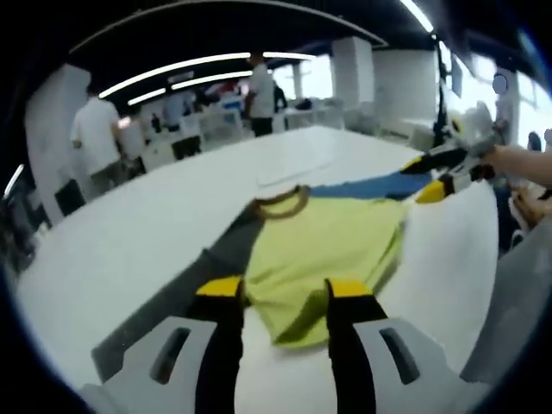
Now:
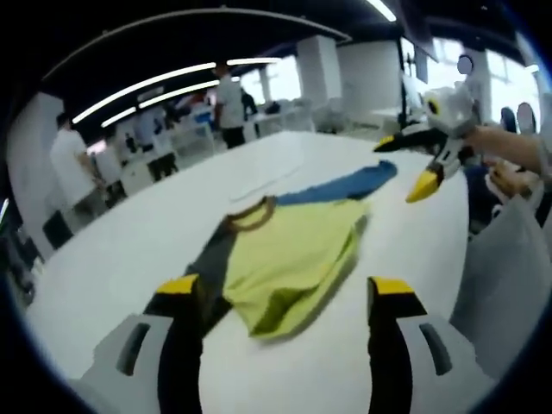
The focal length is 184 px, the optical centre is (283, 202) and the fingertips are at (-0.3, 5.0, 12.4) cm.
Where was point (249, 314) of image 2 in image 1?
[276, 316]
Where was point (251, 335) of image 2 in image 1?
[275, 343]
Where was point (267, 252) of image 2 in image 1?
[299, 244]
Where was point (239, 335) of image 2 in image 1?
[259, 342]
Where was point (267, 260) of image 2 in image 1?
[299, 254]
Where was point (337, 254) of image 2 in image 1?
[380, 255]
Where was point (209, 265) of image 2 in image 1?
[229, 251]
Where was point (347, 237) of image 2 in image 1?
[391, 238]
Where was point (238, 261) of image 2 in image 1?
[264, 251]
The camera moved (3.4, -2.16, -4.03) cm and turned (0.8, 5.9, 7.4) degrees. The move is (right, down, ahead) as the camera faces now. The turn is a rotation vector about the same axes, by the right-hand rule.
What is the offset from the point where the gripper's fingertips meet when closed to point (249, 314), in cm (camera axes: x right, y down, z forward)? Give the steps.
In image 1: (276, 316)
Lens distortion: too large to triangulate
Depth by eye ≈ 21.7 cm
Right of the camera ≈ -4.6 cm
Down from the camera ≈ 15.4 cm
Offset = (right, down, depth) − fingertips = (-4.6, 15.4, 21.7) − (-0.3, 5.0, 12.4) = (-4.3, 10.4, 9.3) cm
Between the fingers? no
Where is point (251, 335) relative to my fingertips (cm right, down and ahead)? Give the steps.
In image 1: (275, 343)
Lens distortion: too large to triangulate
Depth by eye ≈ 18.1 cm
Right of the camera ≈ -3.9 cm
Down from the camera ≈ 16.3 cm
Offset = (right, down, depth) − fingertips = (-3.9, 16.3, 18.1) − (-0.3, 5.0, 12.4) = (-3.6, 11.3, 5.7) cm
Between the fingers? no
